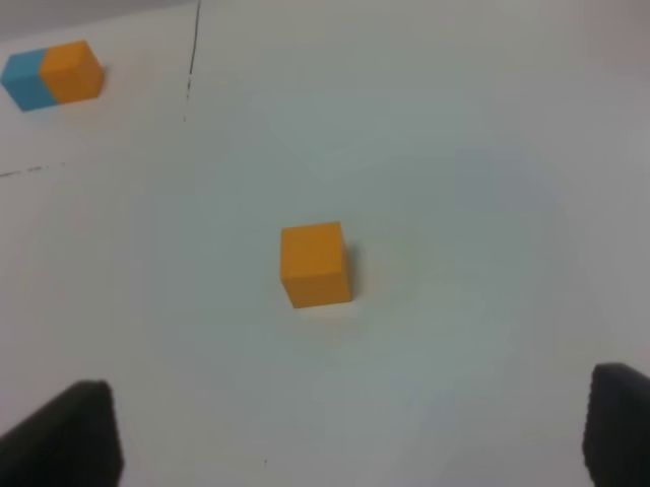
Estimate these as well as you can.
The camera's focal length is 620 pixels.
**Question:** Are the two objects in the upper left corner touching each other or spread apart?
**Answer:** They are touching each other, side by side.

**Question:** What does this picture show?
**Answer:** It shows a few small coloured blocks on a pale surface, seen from above with dark gripper fingers at the edges.

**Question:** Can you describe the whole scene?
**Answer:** An orange block sits alone near the middle of a pale, mostly empty surface. Another orange block and a blue one sit together in the upper left, near some thin dark lines. Dark, blurry gripper fingers show at the lower left and lower right edges.

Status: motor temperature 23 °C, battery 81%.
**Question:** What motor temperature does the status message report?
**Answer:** The motor temperature is 23 °C.

**Question:** How far are the spot at pixel (518, 45) and the orange cube near (316, 265) from each other in centimetres? Reply in plain English.
**Answer:** The Euclidean distance from the spot at pixel (518, 45) to the orange cube near (316, 265) measures 27.3 centimeters.

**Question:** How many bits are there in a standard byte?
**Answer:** A standard byte has eight bits.

